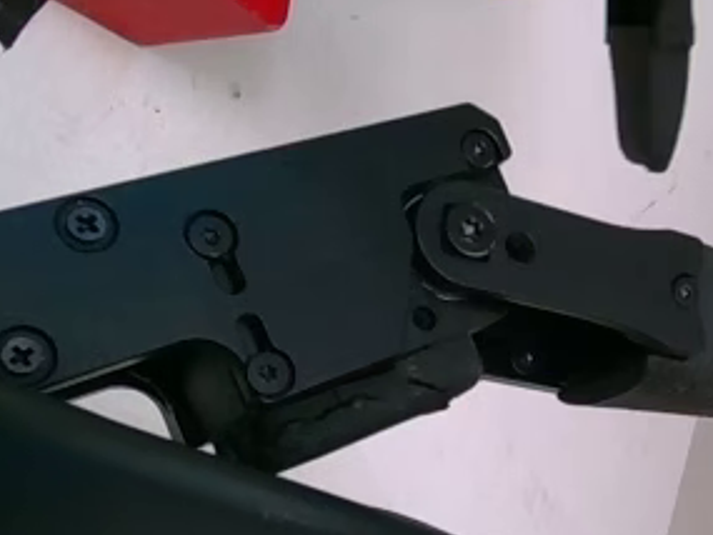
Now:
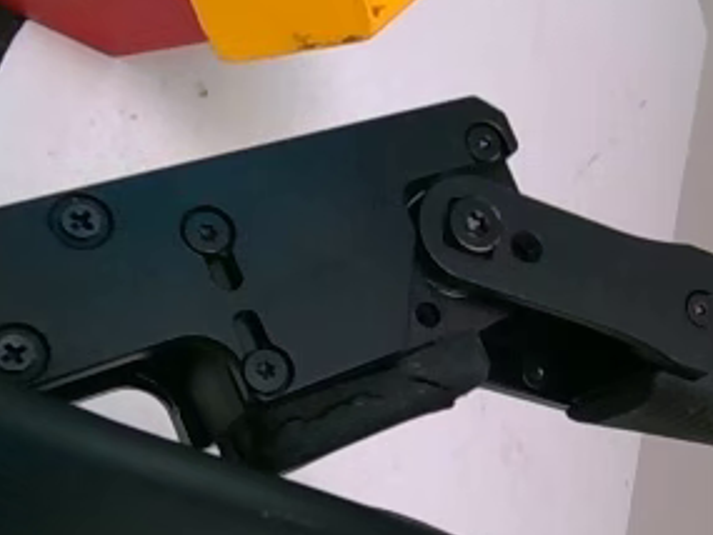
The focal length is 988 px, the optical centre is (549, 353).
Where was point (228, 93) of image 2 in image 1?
[264, 97]
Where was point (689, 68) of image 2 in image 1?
out of view
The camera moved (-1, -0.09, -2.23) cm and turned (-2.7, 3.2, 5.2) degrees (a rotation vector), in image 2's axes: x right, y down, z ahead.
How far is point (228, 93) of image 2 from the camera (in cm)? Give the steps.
In image 1: (264, 97)
Lens distortion: small
Corrected for the turn = (264, 97) rotated by (2.7, -3.2, -5.2) degrees = (174, 72)
Parallax in x = 174 - 228 = -54 px
Pixels from centre = 174 - 549 = -375 px
Depth = (focal length * move right - pixels from centre * move ahead) / parallax = (988 * (-1) - (-375) * (-2.23)) / (-54) = (-988 - 836.25) / (-54) = -1824.25 / (-54) = 33.8 cm
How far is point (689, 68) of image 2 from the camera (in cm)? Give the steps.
In image 1: out of view, so can't triangulate
Depth by eye ≈ 100.7 cm
